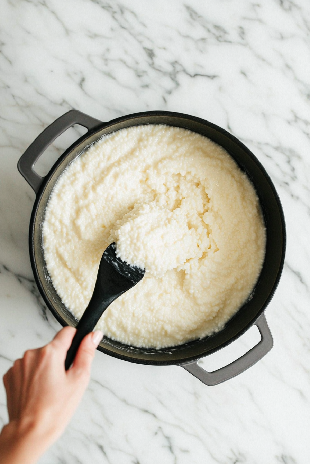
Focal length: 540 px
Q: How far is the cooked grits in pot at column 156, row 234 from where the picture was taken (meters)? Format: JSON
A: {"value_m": 0.585}
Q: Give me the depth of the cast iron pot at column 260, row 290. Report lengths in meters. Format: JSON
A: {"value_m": 0.628}
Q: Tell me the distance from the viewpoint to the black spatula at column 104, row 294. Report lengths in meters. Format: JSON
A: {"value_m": 0.568}
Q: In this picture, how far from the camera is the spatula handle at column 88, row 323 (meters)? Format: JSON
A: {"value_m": 0.537}
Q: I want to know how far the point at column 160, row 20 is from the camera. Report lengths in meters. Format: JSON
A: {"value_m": 0.666}
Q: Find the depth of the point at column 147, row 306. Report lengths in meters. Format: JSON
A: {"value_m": 0.617}
